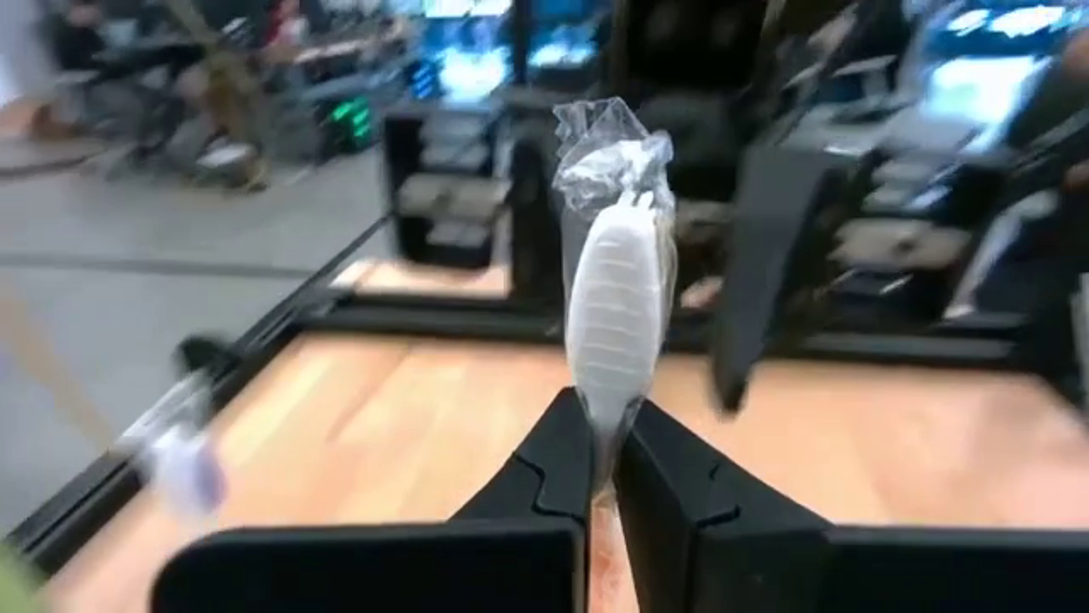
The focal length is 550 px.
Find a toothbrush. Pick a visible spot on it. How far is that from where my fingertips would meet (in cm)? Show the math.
Where the fingertips would meet: pixel (600, 408), depth ≈ 11.0 cm
Toothbrush: pixel (618, 305), depth ≈ 8.9 cm
Forward = object depth - fingertip depth = 8.9 - 11.0 = -2.1 cm
Right of the fingertips ≈ 0.1 cm
Down from the fingertips ≈ -2.0 cm
Distance = √(forward² + right² + down²) = √((-2.1)² + 0.1² + (-2.0)²) = 2.9 cm
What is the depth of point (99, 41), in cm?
378.0
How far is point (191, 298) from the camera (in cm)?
252.0
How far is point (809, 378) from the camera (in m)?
0.496
